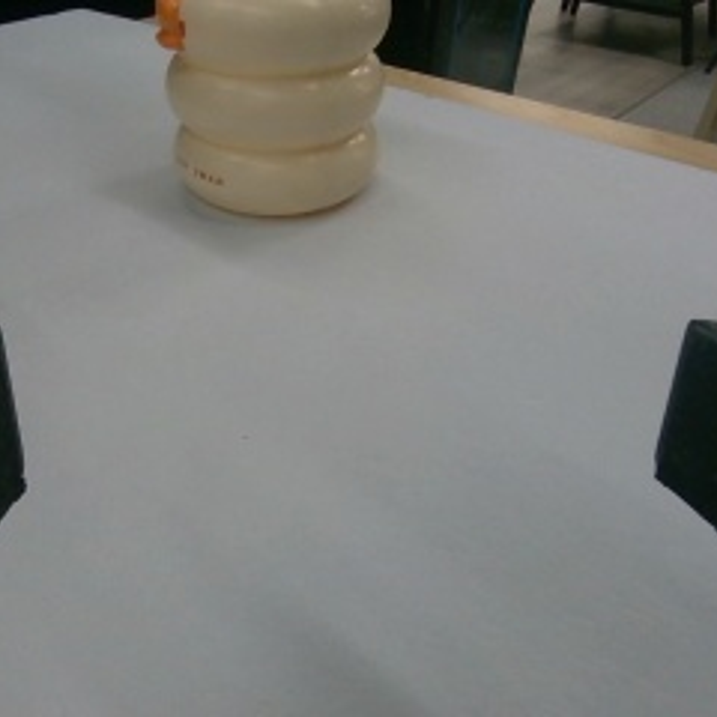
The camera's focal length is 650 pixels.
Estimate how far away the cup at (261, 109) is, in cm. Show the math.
True size: about 9.1 cm
Opposite edges: (171, 109), (374, 109)
Size in the image = 374 - 171 = 203 px
Depth = focal length * true size / size in the image = 650 * 9.1 / 203 = 29.1 cm
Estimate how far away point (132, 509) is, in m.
0.182
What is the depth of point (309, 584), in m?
0.164
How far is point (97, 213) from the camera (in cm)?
31.6
